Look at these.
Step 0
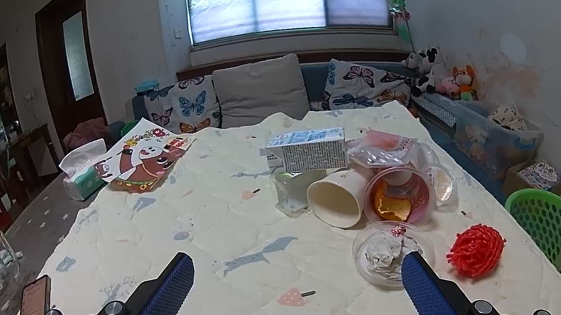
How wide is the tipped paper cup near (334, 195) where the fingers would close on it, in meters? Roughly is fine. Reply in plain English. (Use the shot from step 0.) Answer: The real-world width of the tipped paper cup near (334, 195) is close to 0.07 m.
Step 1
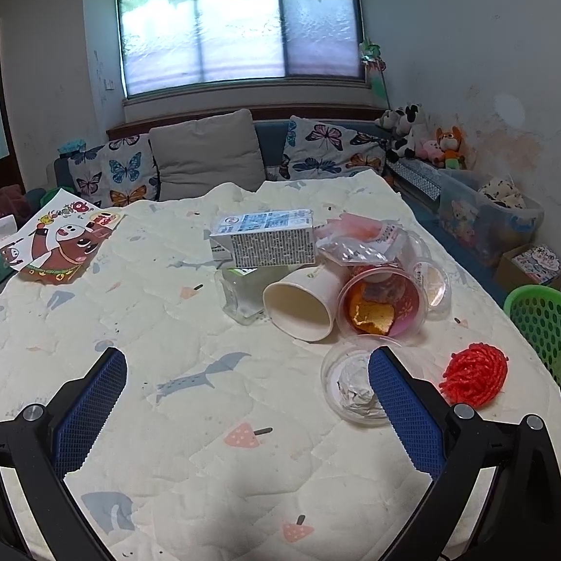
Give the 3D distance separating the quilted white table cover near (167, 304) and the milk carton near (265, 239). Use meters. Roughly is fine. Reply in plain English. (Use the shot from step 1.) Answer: The vector from the quilted white table cover near (167, 304) to the milk carton near (265, 239) has a length of 0.15 m.
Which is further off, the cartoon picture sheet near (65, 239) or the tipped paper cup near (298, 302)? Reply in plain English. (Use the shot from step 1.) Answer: Of the pair the cartoon picture sheet near (65, 239) and the tipped paper cup near (298, 302), the one farther out is the cartoon picture sheet.
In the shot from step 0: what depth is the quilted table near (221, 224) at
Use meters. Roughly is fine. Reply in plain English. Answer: The image puts the quilted table near (221, 224) at a depth of 0.35 m.
